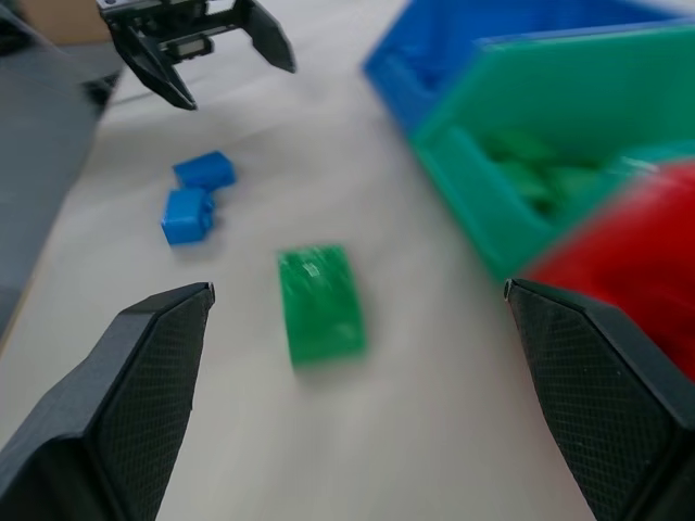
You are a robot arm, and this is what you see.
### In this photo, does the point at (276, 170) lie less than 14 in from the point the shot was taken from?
Yes.

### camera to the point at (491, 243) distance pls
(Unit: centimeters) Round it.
18 cm.

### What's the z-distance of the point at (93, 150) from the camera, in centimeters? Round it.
30 cm.

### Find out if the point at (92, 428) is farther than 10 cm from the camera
No.

